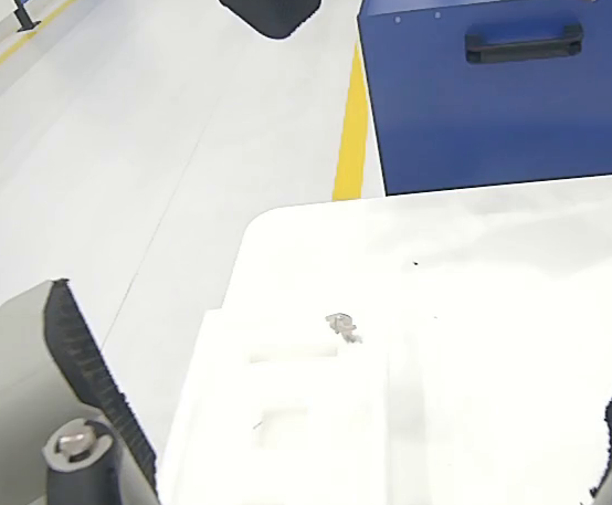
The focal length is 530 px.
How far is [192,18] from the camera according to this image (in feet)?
11.523

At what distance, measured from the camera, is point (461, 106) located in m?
0.716

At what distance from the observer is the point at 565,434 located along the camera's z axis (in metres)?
0.432

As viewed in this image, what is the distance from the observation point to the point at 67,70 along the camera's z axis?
334.1cm

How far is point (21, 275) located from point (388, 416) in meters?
1.734

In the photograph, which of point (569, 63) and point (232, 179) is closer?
point (569, 63)

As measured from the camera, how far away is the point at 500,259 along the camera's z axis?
0.613 metres

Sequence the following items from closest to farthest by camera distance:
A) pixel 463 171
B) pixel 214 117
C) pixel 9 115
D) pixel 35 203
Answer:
1. pixel 463 171
2. pixel 35 203
3. pixel 214 117
4. pixel 9 115

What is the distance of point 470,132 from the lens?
2.414 ft

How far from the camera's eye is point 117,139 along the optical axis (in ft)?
8.159

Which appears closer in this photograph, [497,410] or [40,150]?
[497,410]

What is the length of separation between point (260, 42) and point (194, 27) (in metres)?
0.623

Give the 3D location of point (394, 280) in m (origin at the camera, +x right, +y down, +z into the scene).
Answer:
(0.106, 0.033, 0.629)

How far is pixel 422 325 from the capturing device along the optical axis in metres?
0.566

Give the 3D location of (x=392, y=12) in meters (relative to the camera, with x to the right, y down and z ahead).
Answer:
(0.108, -0.297, 0.671)

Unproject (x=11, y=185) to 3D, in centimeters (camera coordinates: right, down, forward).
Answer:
(-125.0, -28.3, 241.1)

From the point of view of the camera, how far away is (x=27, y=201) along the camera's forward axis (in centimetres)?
226.6

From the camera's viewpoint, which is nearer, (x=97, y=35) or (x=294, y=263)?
(x=294, y=263)

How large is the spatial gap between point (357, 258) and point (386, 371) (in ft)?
0.701

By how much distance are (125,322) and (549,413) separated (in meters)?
1.364

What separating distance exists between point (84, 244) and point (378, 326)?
5.371 feet

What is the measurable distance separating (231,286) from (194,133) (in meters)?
1.815

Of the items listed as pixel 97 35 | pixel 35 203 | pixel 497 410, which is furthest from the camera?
pixel 97 35
